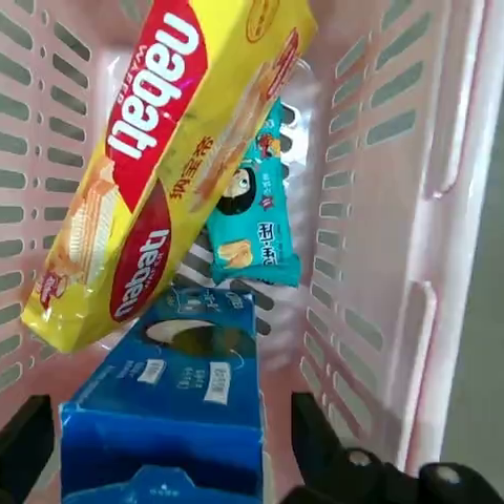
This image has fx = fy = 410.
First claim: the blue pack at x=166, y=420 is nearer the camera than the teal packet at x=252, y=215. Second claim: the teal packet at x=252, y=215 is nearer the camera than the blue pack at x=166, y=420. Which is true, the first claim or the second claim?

the first claim

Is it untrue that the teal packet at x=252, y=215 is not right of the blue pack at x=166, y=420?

yes

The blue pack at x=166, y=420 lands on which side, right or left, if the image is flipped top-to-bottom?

left

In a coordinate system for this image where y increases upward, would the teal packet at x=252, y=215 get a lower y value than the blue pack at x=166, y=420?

no

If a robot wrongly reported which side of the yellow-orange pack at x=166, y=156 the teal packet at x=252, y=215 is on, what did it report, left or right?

left

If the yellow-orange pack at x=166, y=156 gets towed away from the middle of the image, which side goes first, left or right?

left

